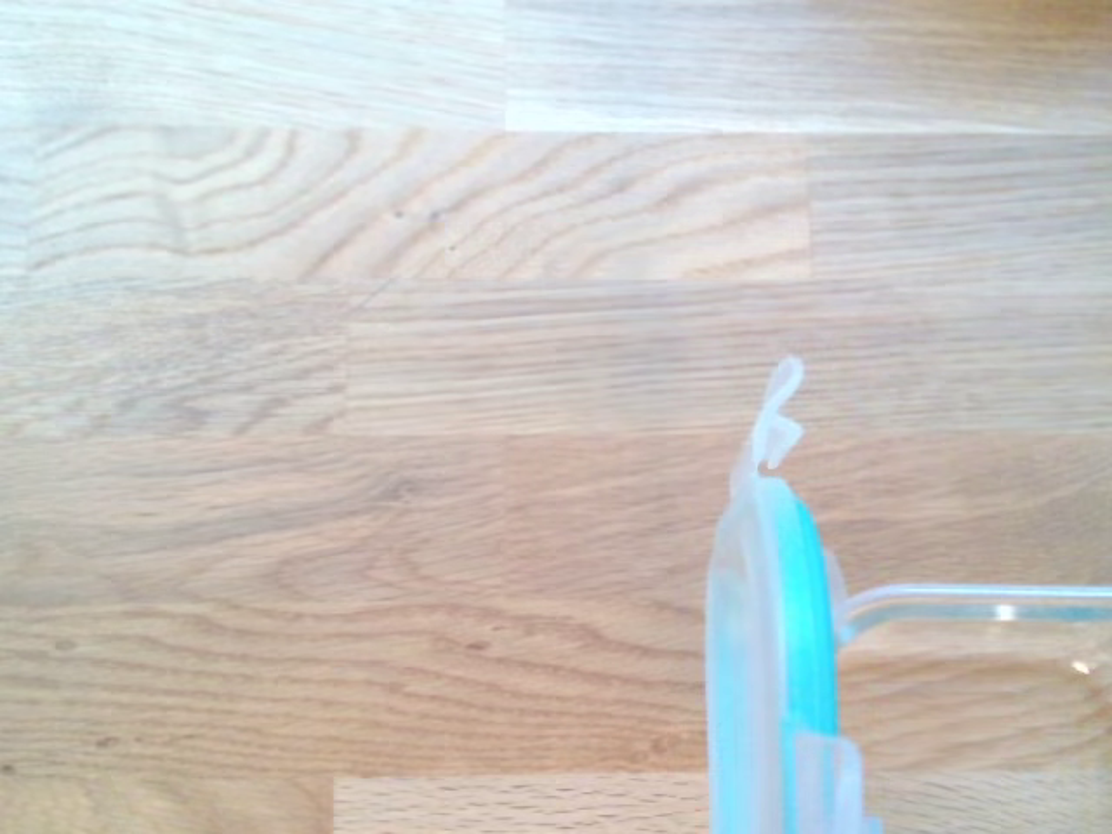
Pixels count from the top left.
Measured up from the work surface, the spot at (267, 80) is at 0.0cm.
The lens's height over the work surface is 32.1cm.
